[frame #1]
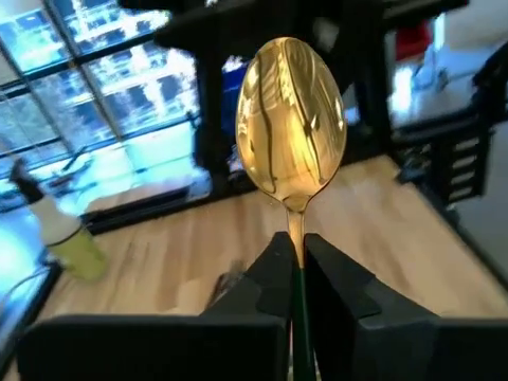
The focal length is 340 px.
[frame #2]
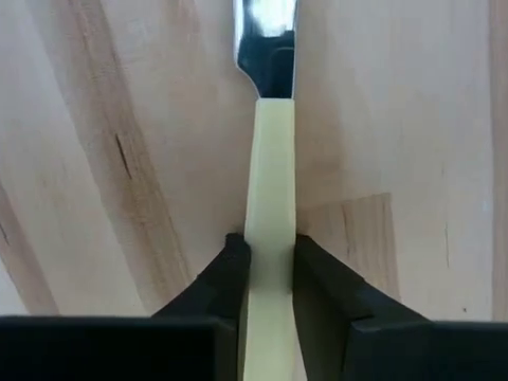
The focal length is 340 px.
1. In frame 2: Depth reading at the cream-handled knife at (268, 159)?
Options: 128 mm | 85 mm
85 mm
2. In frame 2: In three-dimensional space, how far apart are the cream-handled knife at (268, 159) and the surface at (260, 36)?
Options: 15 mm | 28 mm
28 mm
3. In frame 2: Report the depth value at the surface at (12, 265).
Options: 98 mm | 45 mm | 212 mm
98 mm
